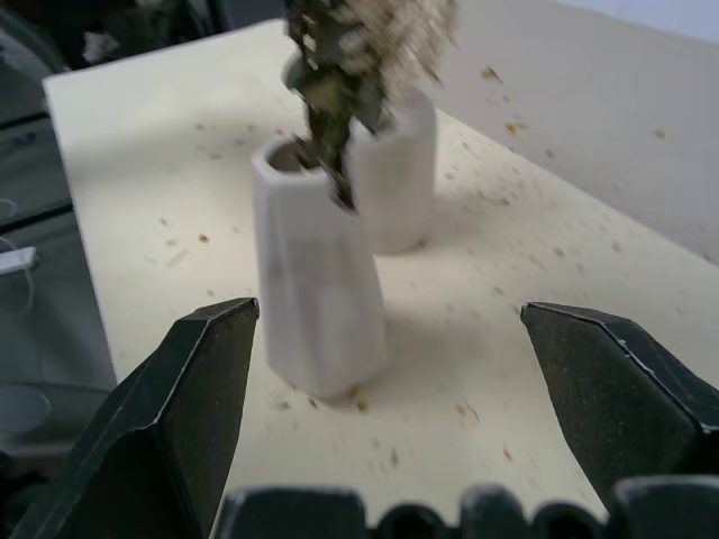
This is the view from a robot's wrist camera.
Q: Measure the spot at x=93, y=226 to the point at x=399, y=175, straight line. (Unit: metres) Round it. Use a full sentence.
A: In the real scene, the spot at x=93, y=226 and the point at x=399, y=175 are separated by 0.28m, point to point.
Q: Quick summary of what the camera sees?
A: Two white vases with dried plants stand on a pale table littered with bits of debris, with dark gripper fingers in the foreground.
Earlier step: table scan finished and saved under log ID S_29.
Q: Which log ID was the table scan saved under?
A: Log ID S_29
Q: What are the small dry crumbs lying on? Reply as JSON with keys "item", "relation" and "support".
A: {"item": "dry crumbs", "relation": "on", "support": "pale tabletop"}
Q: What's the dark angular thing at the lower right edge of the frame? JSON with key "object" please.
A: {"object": "gripper finger"}
Q: Please report the distance between the lens and the spot at x=93, y=226. (Unit: metres) Round it. Use a full sentence.
A: The spot at x=93, y=226 is at a depth of 0.39m.
Q: How far is the point at x=399, y=175 from me, looking through this camera (metres)? Round it. Use a full sentence.
A: The depth at the point at x=399, y=175 is 0.29m.
